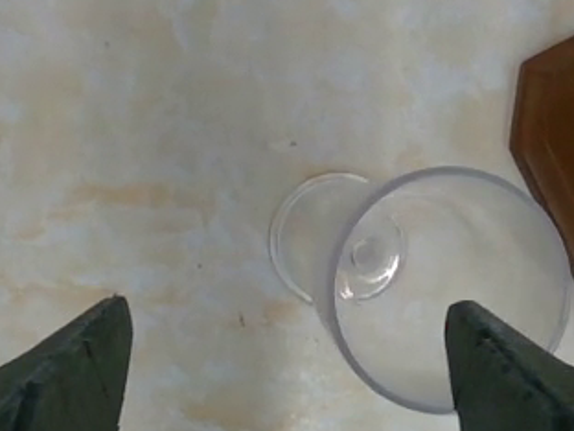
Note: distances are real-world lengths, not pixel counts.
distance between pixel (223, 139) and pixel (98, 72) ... 7.0 cm.
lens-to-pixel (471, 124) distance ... 36.5 cm.
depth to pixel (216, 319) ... 36.2 cm.
